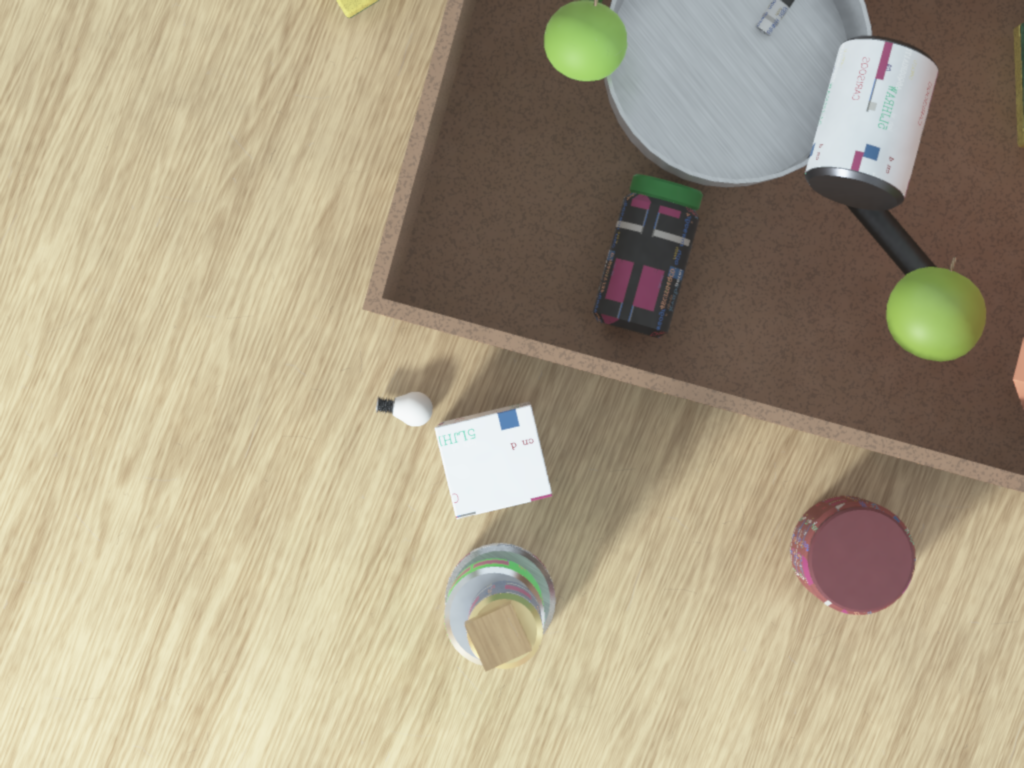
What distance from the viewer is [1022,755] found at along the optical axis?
258.5 centimetres

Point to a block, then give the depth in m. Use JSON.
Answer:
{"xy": [498, 636], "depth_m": 2.270}

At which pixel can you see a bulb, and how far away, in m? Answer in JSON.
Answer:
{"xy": [407, 408], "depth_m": 2.558}

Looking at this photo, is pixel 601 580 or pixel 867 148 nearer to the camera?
pixel 867 148

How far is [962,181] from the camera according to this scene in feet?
8.460

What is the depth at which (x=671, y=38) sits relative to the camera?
2.574m

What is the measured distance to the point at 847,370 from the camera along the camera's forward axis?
101.57 inches

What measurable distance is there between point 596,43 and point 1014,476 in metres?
0.433

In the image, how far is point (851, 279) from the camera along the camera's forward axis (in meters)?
2.579

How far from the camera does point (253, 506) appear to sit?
2.584 m

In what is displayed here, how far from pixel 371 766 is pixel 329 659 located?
0.090 m

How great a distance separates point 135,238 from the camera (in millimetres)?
2582

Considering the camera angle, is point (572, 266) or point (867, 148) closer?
point (867, 148)

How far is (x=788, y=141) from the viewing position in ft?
8.446

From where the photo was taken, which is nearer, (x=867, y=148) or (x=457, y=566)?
(x=867, y=148)

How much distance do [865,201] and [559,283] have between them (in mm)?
280

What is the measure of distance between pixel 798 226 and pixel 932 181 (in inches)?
4.33

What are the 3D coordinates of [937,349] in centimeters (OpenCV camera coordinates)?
(30.5, -2.5, 238.0)

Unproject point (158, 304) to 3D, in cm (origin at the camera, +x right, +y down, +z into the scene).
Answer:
(-27.5, -6.2, 258.2)
